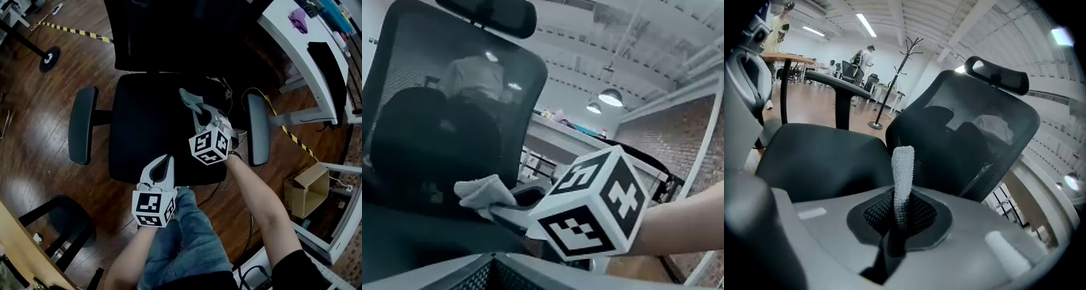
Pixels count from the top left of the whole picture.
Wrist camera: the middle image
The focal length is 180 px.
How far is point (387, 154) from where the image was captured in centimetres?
29.5

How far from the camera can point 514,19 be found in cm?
57.7

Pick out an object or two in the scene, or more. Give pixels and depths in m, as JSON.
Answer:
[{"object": "cloth", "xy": [485, 189], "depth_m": 0.235}]

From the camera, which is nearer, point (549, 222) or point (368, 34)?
point (549, 222)

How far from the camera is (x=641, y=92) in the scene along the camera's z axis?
5.05 metres

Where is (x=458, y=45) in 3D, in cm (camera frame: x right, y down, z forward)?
(-22.2, -29.3, 44.2)

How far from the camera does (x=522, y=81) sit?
21.92 inches

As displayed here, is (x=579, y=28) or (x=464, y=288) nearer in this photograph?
(x=464, y=288)

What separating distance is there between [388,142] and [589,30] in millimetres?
3474

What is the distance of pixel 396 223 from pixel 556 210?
344 millimetres

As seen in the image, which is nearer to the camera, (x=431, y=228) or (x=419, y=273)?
(x=419, y=273)

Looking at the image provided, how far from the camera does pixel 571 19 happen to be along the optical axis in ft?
9.27

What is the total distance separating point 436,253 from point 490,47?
1.869ft

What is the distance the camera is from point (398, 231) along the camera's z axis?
0.24m

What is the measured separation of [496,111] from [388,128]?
279 mm

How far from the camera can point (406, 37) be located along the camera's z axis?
0.34 meters

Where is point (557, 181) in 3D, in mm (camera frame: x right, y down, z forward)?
(16, 36, 183)

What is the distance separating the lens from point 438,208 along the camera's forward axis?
0.38 meters
